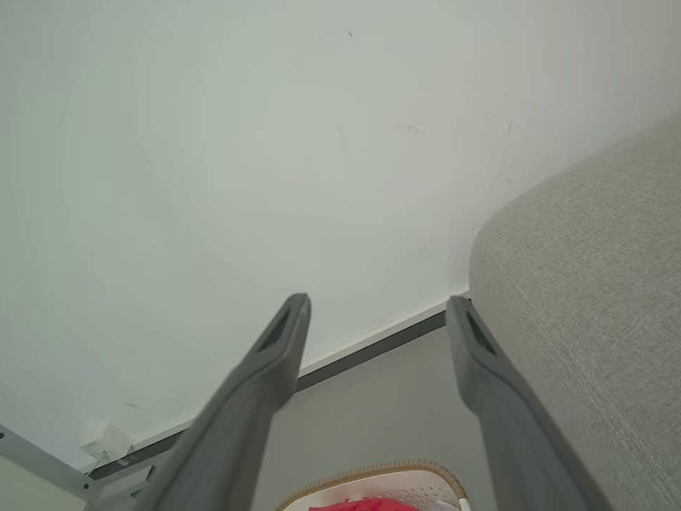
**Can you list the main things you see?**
White wall, grey upholstered furniture, basket, red item, grey floor, gripper fingers

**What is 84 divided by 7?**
84 divided by 7 is 12.

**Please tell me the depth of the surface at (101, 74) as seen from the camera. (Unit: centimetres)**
Seen from the camera, the surface at (101, 74) lies at a depth of 57.5 cm.

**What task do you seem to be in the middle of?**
Possibly approaching a basket of cloth-like items

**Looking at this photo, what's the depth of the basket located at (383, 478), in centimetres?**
The basket located at (383, 478) is at a depth of 42.5 cm.

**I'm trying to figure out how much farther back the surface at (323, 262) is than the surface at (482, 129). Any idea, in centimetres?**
Measured from the camera, the surface at (323, 262) sits behind the surface at (482, 129) by 12.0 cm.

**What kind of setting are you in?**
You are indoors, by a white wall with a plain grey floor.

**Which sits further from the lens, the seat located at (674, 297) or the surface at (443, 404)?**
Comparing the seat located at (674, 297) and the surface at (443, 404), the more distant object is the surface at (443, 404).

